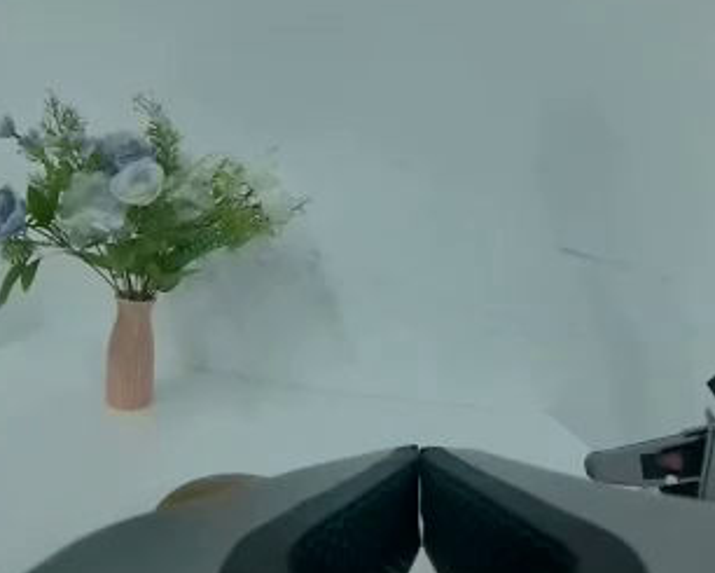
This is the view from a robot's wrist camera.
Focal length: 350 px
1. How far from the camera would you say the surface at (283, 113) is? Report lengths in inches.
18.9 in
2. how far away is the flower vase from the camera in this shot
Report lengths in inches.
14.9 in
